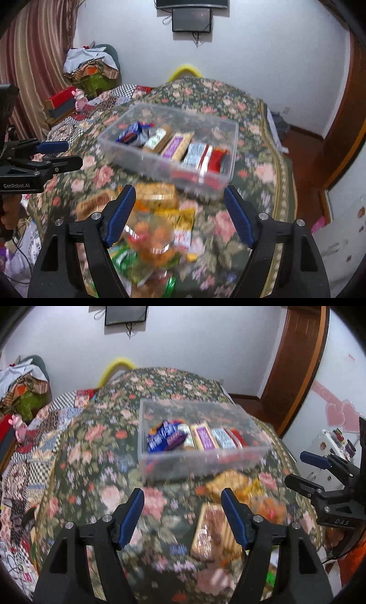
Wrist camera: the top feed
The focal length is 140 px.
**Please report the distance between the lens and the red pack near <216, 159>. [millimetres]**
Roughly 273 millimetres.

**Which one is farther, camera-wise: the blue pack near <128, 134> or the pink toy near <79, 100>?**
The pink toy sits farther back.

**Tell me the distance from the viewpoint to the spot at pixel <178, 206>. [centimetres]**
I'd say 23.9 centimetres.

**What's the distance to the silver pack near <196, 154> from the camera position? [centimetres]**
The silver pack near <196, 154> sits about 28.5 centimetres away.

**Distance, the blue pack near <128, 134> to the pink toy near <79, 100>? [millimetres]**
1028 millimetres or so.

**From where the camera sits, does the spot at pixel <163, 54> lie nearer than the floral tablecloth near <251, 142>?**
no

